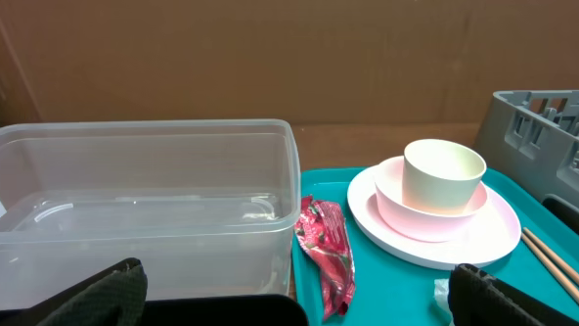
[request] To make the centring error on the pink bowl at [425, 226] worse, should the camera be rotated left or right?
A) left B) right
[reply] A
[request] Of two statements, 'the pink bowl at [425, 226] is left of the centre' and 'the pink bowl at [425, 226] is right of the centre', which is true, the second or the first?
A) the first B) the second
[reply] B
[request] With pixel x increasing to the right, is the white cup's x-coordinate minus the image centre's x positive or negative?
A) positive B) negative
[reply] A
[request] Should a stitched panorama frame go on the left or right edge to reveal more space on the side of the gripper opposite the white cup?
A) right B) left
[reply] B
